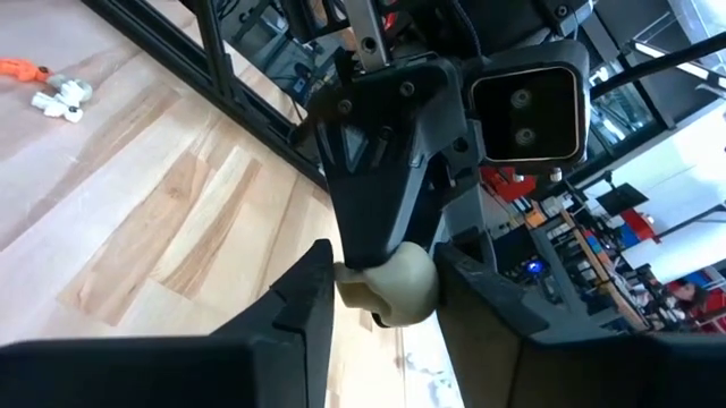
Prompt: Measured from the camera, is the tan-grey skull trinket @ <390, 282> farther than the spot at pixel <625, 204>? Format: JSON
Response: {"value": false}

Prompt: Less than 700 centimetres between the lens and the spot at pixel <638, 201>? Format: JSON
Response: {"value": true}

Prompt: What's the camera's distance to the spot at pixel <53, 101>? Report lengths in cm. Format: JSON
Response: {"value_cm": 32.8}

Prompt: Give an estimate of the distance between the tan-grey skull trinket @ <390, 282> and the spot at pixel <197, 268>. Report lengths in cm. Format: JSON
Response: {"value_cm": 29.9}

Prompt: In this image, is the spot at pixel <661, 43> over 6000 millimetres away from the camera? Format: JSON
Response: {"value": false}

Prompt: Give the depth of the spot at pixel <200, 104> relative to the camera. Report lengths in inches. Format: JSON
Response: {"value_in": 19.3}

